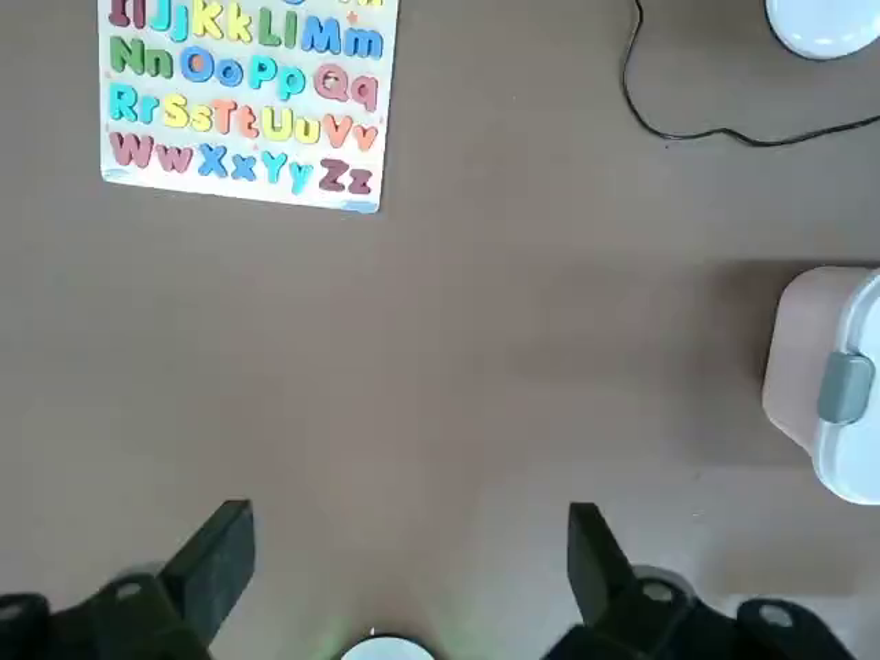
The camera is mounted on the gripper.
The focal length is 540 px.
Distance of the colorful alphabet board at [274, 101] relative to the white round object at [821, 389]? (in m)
~0.611m
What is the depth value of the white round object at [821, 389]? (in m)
0.496m, roughly.
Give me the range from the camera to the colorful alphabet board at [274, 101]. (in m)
Around 0.553m.
